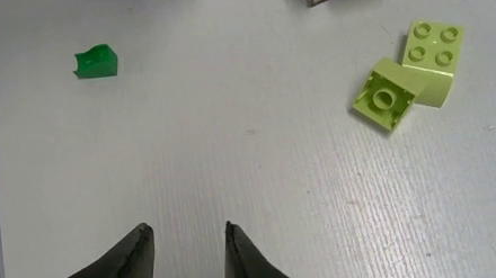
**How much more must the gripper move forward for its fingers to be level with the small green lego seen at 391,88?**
13.5 centimetres

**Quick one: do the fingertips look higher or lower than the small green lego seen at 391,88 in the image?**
Lower

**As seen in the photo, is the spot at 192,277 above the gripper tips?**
No

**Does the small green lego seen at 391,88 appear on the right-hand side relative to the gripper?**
Yes

